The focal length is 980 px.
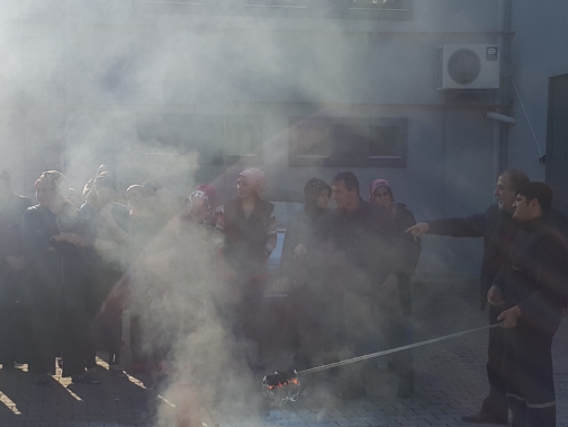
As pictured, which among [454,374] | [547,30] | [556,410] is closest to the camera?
[556,410]

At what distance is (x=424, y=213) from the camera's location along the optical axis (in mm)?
14270

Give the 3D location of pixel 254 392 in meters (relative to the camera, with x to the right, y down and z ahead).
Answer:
(-0.23, 1.40, 7.65)

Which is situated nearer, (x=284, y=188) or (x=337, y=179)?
(x=337, y=179)

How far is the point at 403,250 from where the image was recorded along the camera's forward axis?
7.64 meters

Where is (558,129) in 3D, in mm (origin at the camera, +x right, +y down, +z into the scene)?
(3579, -1096, 12863)

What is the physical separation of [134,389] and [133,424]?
1065mm

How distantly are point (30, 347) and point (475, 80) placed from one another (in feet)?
26.6

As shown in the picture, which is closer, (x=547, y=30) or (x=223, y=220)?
(x=223, y=220)

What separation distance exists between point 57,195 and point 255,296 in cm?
183

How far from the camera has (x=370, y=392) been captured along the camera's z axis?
790cm

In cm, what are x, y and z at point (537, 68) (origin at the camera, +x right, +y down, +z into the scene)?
(341, -195, 1332)

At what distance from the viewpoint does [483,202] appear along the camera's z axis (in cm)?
1443

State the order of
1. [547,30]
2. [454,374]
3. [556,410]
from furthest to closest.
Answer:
1. [547,30]
2. [454,374]
3. [556,410]

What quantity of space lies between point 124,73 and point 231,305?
6.08m

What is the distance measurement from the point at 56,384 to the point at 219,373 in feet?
4.74

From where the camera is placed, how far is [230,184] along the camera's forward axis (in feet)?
43.8

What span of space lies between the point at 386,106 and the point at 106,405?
785 centimetres

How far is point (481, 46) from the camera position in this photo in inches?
547

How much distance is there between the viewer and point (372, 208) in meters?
7.71

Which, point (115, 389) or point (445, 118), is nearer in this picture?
point (115, 389)

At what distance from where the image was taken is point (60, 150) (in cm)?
1276

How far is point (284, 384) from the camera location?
21.6ft
